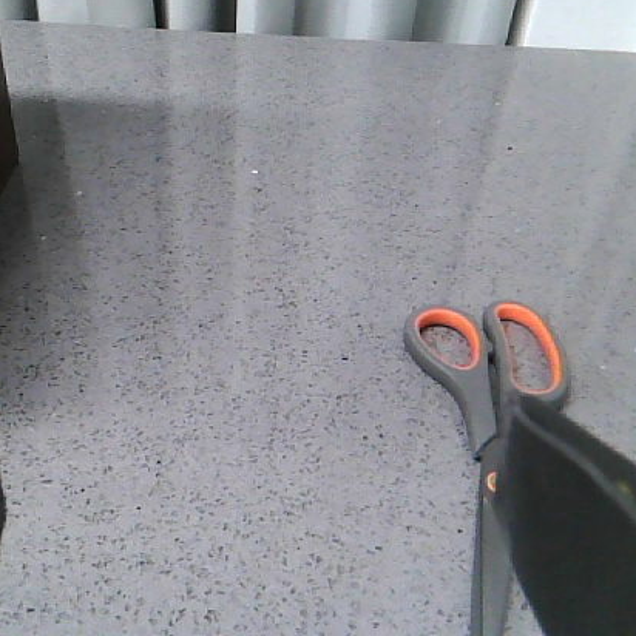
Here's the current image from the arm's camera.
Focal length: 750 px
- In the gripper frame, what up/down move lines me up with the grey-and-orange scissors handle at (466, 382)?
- 11.5 centimetres down
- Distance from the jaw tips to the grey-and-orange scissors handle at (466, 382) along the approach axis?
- approximately 21.5 centimetres
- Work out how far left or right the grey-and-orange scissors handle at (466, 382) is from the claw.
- 10.5 centimetres right
